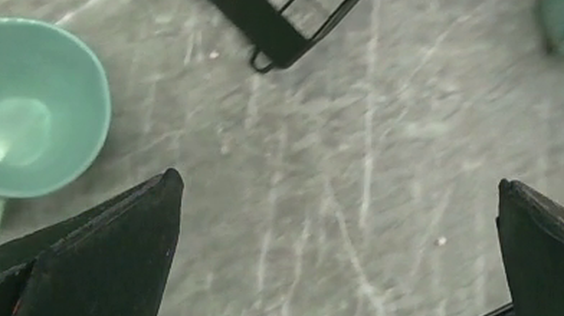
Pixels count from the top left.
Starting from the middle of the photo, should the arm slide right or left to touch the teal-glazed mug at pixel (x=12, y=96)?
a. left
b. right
a
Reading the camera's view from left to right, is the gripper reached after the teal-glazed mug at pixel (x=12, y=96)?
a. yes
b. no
a
